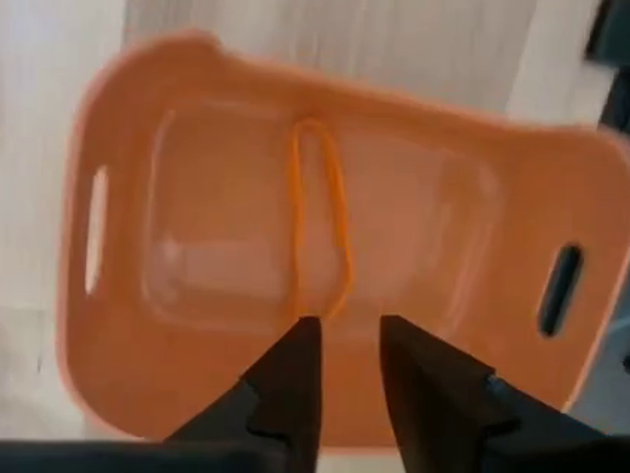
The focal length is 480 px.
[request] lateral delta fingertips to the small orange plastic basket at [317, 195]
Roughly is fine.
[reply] Left 5 millimeters
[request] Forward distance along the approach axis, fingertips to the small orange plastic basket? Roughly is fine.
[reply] Approximately 77 millimeters
